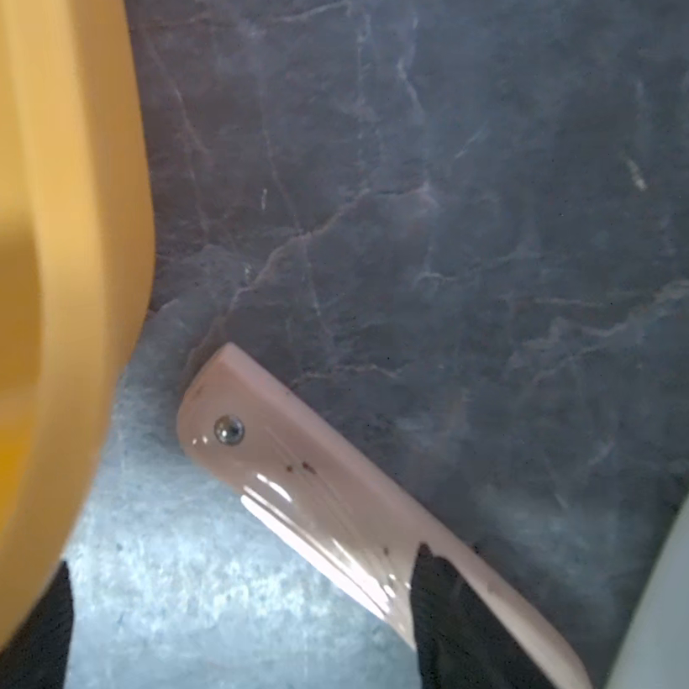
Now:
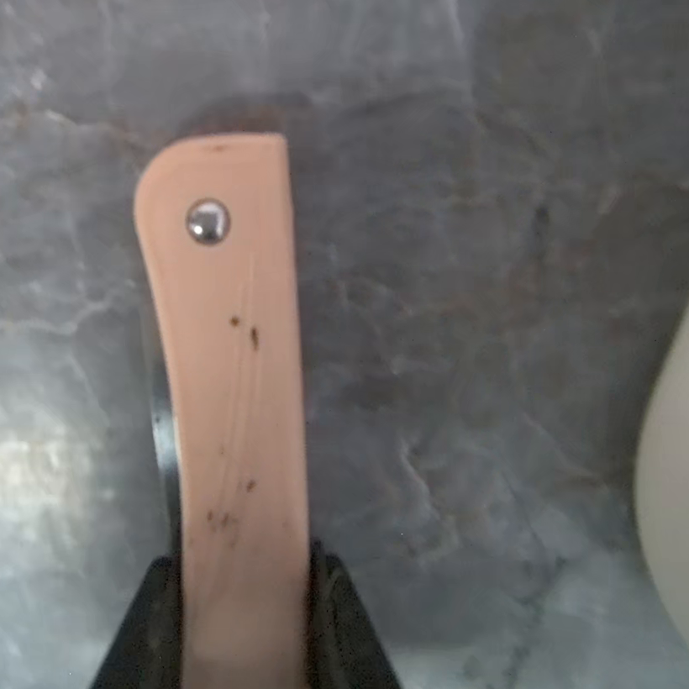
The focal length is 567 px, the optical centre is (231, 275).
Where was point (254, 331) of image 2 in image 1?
moved
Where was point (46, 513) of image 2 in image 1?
out of view
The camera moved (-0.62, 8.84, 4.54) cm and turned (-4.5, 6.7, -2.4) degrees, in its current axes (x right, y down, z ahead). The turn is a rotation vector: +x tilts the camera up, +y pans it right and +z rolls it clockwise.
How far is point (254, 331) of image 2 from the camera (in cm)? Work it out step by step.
In image 1: it moved, so can't triangulate
Depth by eye: about 8.0 cm
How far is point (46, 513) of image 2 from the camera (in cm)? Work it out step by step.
In image 1: out of view, so can't triangulate
Depth by eye: about 9.5 cm
